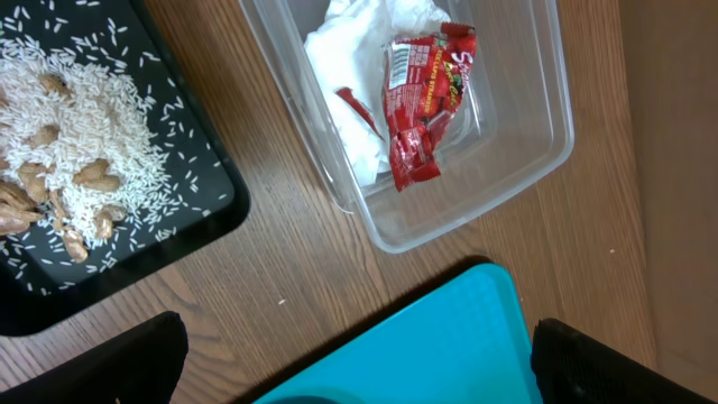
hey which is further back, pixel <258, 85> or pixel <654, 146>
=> Pixel <654, 146>.
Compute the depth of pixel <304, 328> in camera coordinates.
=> 14.0 inches.
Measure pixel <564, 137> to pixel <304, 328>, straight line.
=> 11.3 inches.
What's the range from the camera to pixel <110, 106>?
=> 10.0 inches.
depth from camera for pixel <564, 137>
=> 11.2 inches.
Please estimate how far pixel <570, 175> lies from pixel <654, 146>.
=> 4.6 inches.
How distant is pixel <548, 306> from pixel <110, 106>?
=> 20.5 inches.
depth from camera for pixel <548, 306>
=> 18.8 inches.
